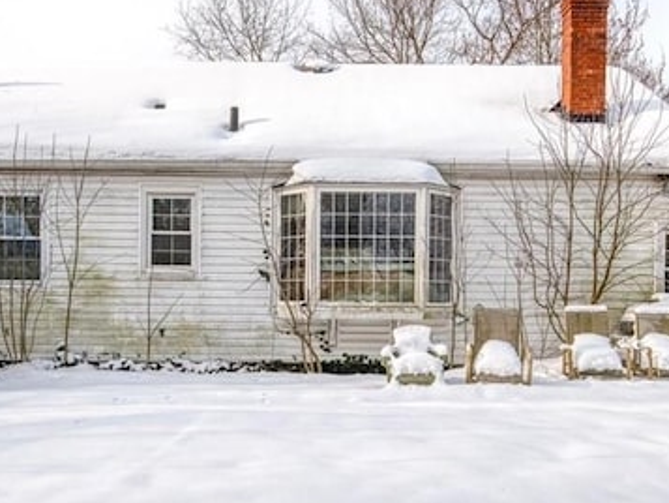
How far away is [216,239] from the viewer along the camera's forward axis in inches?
426

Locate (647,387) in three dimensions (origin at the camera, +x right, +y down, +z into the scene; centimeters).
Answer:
(351, 153, 773)

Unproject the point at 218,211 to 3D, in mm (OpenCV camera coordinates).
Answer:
(-1821, -624, 10822)

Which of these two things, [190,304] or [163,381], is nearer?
[163,381]

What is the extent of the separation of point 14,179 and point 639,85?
10.7m

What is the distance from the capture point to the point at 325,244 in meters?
10.1

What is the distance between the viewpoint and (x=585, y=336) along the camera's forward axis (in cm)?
891

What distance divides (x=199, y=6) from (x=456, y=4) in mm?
9446

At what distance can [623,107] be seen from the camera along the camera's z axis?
11632 mm

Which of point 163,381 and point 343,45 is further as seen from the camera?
point 343,45

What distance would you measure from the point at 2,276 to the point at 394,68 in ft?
26.7

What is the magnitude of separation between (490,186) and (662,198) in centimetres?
266

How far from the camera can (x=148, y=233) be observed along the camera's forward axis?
1089 centimetres

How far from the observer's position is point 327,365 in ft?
34.0

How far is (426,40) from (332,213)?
55.3ft

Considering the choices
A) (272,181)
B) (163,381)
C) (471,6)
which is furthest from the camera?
(471,6)

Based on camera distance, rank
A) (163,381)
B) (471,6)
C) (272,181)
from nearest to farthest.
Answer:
(163,381) → (272,181) → (471,6)

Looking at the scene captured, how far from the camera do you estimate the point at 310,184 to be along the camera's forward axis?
33.2 feet

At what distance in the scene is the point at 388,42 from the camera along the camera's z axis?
2512 centimetres

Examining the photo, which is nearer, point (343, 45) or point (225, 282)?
point (225, 282)

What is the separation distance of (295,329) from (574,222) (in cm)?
466

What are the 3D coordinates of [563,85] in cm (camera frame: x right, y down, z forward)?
(393, -283, 1208)

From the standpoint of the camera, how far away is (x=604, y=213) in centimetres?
1080
